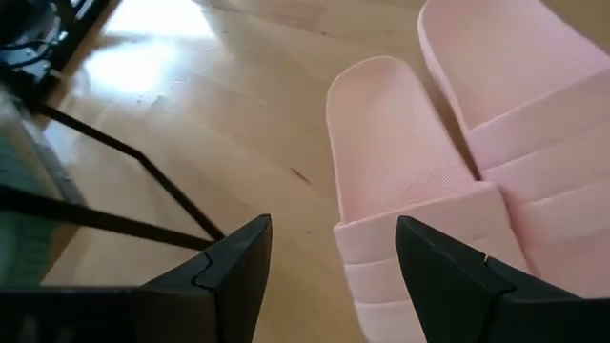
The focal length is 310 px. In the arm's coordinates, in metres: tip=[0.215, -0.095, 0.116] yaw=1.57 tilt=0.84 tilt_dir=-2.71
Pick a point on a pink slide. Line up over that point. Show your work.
Pink slide: pixel (519, 70)
Going straight down, the gripper lands at: (386, 256)
Gap right in the picture: about 0.096 m
Gap up in the picture: about 0.119 m
Picture right, in the arm's axes = (cos(yaw), sin(yaw)) = (cos(1.57), sin(1.57)) = (0.001, 1.000)
Picture up, in the arm's axes = (-sin(yaw), cos(yaw)) = (-1.000, 0.001)
Move = gap right * picture right + gap up * picture up = 0.096 * (0.001, 1.000) + 0.119 * (-1.000, 0.001) = (-0.119, 0.096) m
Target = tip + move = (0.215, -0.095) + (-0.119, 0.096) = (0.096, 0.001) m
Length of the move = sqrt((-0.119)^2 + 0.096^2) = 0.153 m
Lined up before the move (within 0.02 m)? 0.153 >= 0.02, so no
